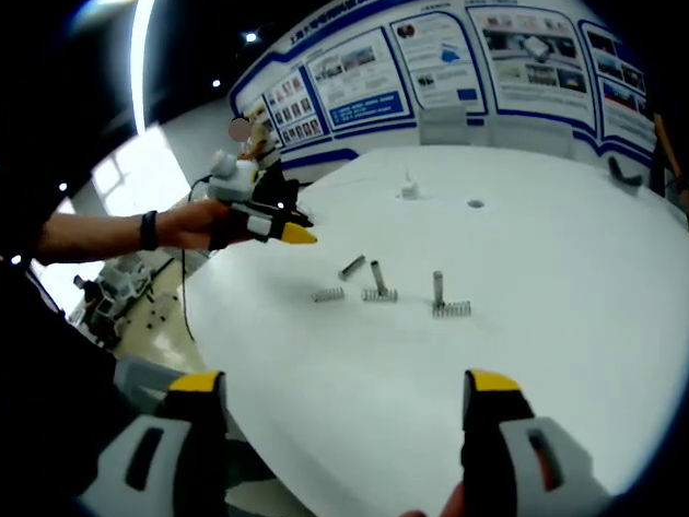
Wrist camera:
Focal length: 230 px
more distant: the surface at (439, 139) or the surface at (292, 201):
the surface at (439, 139)
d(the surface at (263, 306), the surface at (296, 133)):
337.8 cm
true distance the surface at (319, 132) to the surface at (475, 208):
293.1 cm
